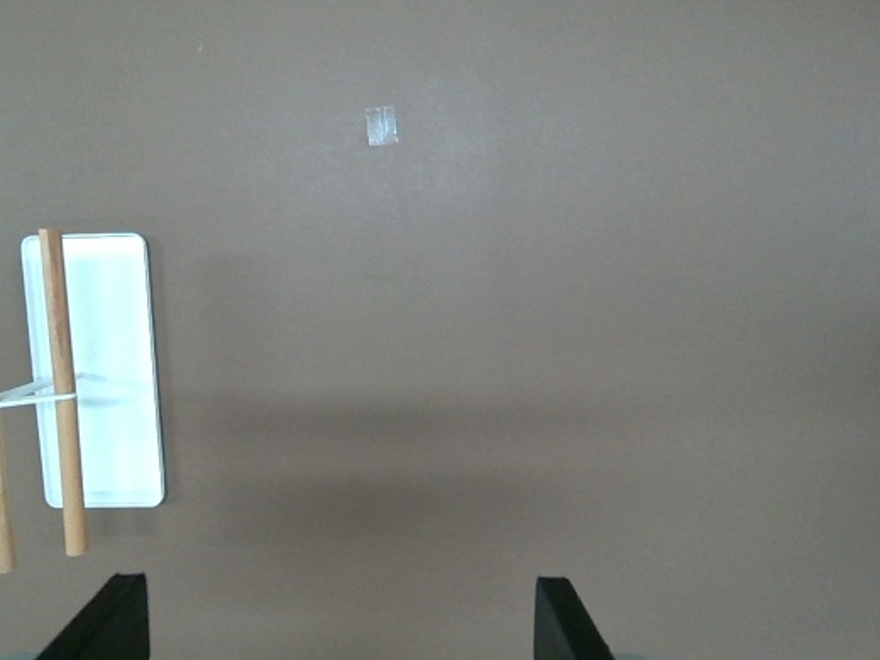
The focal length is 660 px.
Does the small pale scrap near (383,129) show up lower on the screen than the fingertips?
no
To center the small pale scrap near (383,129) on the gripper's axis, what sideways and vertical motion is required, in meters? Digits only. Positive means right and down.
(0.007, -0.202)
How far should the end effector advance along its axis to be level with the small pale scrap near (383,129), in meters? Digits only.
0.394
